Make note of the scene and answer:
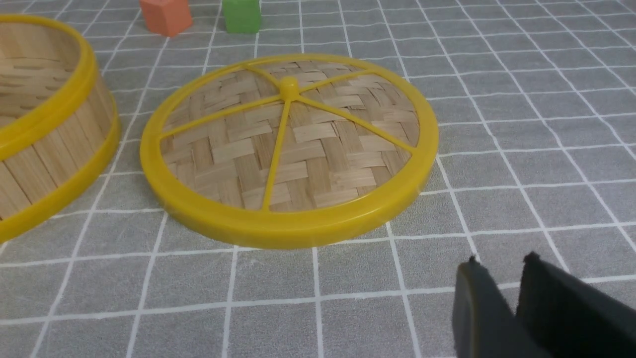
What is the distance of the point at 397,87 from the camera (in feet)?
1.234

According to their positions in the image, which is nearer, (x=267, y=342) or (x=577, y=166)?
(x=267, y=342)

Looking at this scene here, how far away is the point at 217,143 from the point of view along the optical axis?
31.3 cm

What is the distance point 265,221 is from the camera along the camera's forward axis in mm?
270

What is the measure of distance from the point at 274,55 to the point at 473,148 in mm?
207

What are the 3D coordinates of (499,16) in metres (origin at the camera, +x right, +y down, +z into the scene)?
(0.197, -0.197, 0.520)

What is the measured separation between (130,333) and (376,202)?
0.156 metres

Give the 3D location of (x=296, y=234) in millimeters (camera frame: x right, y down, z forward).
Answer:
(-18, 28, 267)

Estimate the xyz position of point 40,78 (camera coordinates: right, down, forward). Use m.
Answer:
(-0.244, -0.093, 0.386)

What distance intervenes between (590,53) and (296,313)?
1.321ft

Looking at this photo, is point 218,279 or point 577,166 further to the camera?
point 577,166

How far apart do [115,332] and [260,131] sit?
152 millimetres

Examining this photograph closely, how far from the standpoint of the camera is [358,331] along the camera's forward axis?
0.768ft

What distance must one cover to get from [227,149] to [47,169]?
11.3 cm

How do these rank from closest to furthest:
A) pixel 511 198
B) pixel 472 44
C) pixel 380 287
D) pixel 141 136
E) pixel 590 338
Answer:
1. pixel 590 338
2. pixel 380 287
3. pixel 511 198
4. pixel 141 136
5. pixel 472 44

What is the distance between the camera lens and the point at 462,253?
0.886ft

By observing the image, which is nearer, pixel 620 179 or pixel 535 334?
pixel 535 334

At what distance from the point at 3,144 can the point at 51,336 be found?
0.114 metres

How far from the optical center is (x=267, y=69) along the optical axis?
38.7 cm

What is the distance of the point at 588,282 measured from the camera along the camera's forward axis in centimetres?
25.3

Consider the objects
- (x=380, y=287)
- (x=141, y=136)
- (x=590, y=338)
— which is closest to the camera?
(x=590, y=338)

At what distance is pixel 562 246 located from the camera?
273mm

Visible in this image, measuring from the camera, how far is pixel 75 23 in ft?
1.741
